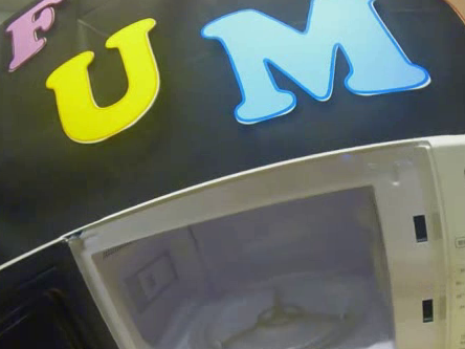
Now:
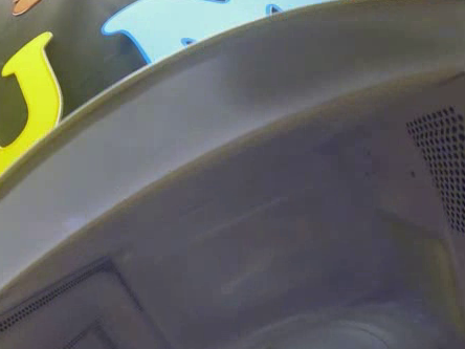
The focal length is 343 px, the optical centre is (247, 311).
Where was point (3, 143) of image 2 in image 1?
[101, 104]
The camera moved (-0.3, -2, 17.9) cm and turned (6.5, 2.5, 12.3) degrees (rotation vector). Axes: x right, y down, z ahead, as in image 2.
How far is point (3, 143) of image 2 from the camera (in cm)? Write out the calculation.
Same point in image 1: (101, 104)
Lens distortion: too large to triangulate
Depth ≈ 40.5 cm
